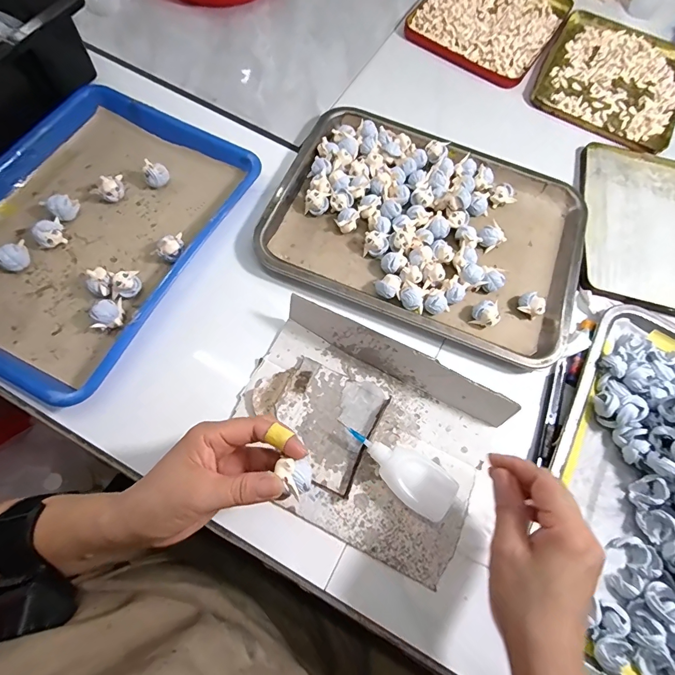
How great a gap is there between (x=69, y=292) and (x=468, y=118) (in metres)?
0.549

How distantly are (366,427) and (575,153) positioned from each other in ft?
1.497

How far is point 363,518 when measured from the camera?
0.342 meters

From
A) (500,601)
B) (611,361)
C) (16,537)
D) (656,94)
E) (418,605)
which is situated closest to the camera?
(500,601)

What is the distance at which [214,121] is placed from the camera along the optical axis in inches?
21.98

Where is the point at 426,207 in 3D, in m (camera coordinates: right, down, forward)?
(0.102, -0.149, 0.444)

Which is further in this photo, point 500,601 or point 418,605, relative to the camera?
point 418,605

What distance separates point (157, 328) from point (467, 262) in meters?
0.330

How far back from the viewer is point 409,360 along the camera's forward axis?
1.171ft

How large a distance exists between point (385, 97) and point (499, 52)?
18.1 cm

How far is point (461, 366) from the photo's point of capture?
0.407 m

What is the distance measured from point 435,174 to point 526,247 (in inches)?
5.43

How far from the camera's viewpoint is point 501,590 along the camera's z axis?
0.242 m

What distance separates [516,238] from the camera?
1.512 feet

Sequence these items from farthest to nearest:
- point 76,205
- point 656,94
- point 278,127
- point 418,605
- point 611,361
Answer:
point 656,94 → point 278,127 → point 76,205 → point 611,361 → point 418,605

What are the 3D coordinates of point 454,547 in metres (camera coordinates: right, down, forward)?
(0.102, 0.184, 0.339)

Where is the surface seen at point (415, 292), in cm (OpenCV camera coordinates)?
(8.0, -4.7, 40.0)

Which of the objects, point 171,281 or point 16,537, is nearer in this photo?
point 16,537

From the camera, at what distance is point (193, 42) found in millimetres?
552

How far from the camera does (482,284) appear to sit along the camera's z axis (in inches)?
16.36

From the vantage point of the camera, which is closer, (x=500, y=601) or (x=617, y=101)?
(x=500, y=601)

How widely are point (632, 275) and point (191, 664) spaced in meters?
0.546

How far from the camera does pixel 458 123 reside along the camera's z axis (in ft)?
1.775
